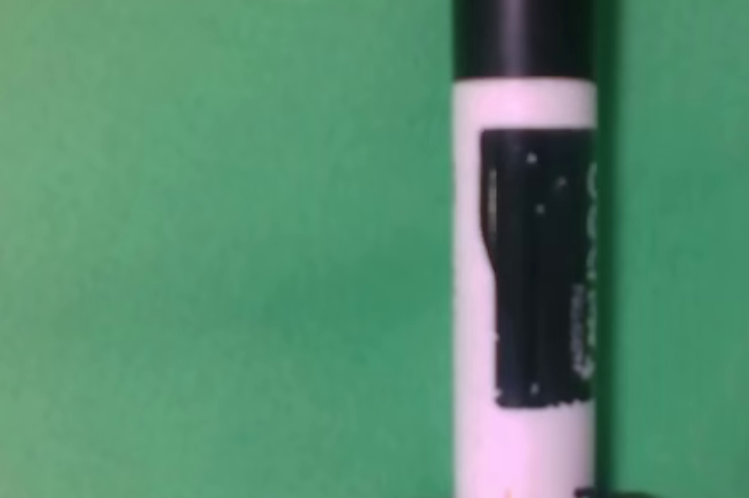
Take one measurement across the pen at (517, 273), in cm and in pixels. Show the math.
Physical span ≈ 1.4 cm
Edges: (455, 274), (596, 273)
Apparent span = √((596 − 455)² + (274 − 273)²) = 141 px
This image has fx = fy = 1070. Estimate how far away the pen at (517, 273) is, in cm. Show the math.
Depth = focal length × physical span ÷ apparent span = 1070 × 1.4 ÷ 141 = 10.6 cm
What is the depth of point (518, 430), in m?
0.106
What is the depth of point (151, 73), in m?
0.117
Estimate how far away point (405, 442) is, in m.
0.123
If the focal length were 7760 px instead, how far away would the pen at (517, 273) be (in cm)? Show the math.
Depth = focal length × physical span ÷ apparent span = 7760 × 1.4 ÷ 141 = 77.0 cm
